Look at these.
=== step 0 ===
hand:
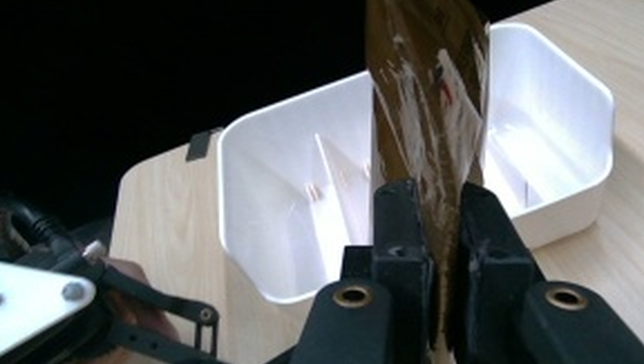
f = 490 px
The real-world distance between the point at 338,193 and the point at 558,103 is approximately 0.17m.
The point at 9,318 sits 0.18m from the camera.
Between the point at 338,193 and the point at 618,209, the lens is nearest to the point at 618,209.
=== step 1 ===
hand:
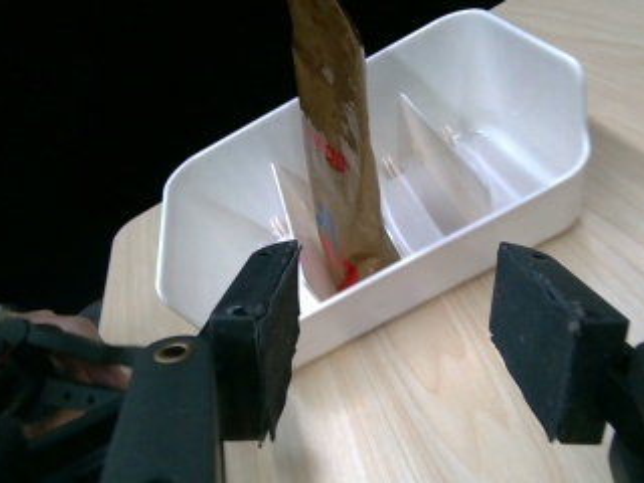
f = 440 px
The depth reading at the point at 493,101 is 0.30m.
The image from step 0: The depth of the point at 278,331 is 0.33m.
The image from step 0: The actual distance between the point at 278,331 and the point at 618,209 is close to 0.24m.
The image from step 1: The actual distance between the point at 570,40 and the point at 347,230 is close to 0.29m.
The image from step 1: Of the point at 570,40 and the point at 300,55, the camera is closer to the point at 300,55.
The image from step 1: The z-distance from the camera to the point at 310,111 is 0.23m.
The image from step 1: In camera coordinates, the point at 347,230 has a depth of 0.23m.
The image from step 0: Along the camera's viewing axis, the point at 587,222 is 0.29m out.
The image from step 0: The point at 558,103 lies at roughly 0.32m from the camera.
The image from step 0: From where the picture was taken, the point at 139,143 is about 1.19m away.
